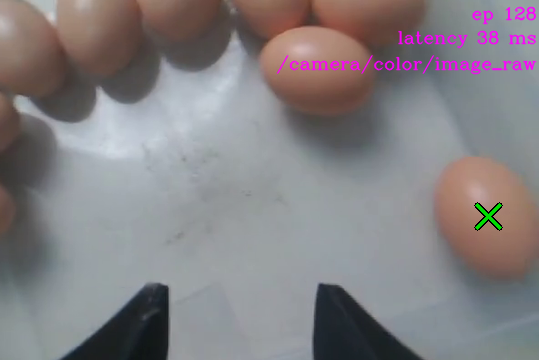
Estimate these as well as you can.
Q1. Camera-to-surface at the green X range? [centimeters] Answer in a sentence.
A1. The camera is 19.2 centimetres from the surface at the green X.

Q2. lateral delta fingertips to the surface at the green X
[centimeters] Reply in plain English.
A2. Roughly 10.4 centimetres to the right for the surface at the green X.

